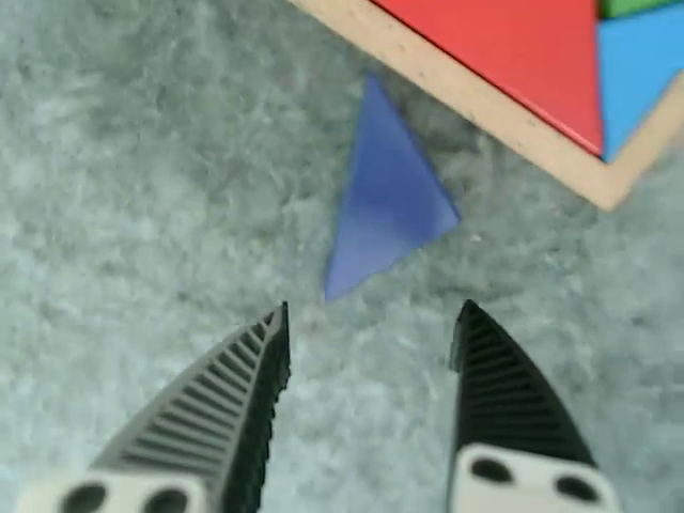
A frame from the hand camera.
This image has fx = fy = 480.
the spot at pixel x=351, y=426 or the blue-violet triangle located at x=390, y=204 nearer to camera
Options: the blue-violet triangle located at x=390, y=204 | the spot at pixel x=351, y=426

the blue-violet triangle located at x=390, y=204

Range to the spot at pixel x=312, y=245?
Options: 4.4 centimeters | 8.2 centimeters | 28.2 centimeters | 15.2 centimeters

15.2 centimeters

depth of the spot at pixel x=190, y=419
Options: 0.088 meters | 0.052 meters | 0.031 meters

0.088 meters

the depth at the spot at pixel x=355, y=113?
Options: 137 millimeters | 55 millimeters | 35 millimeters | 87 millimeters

137 millimeters

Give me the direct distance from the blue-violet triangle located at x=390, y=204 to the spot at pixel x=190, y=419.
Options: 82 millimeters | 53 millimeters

82 millimeters

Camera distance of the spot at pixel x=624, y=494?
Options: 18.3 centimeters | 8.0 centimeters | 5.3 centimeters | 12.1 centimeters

18.3 centimeters

